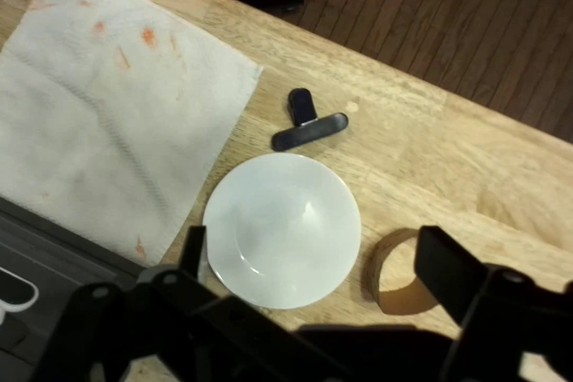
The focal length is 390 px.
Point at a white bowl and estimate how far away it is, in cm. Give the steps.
Position in the image: (280, 214)
Edges: (273, 154), (292, 307)
Size in pixels = √((292 - 273)² + (307 - 154)²) = 154 px
Physical size ≈ 17.0 cm
Distance from the camera = focal length · physical size / size in pixels = 390 · 17.0 / 154 = 43.1 cm
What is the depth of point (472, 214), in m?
0.420
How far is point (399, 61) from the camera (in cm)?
137.1
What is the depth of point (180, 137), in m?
0.443
